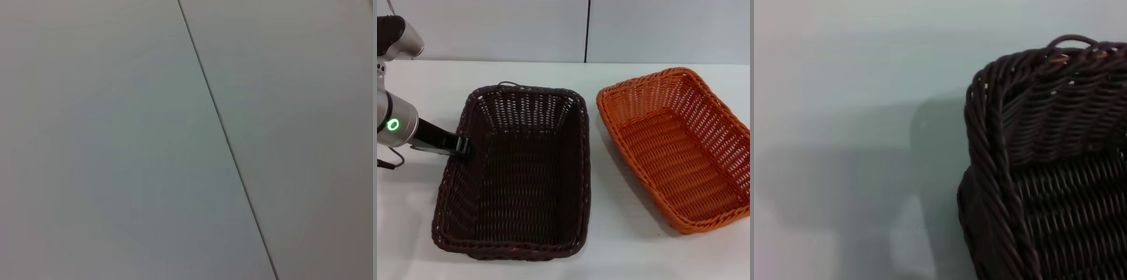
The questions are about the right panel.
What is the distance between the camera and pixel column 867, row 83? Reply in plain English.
Estimated at 36.6 cm.

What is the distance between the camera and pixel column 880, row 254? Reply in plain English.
Estimated at 31.4 cm.

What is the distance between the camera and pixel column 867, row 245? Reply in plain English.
Estimated at 31.5 cm.

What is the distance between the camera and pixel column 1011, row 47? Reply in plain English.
Estimated at 40.8 cm.

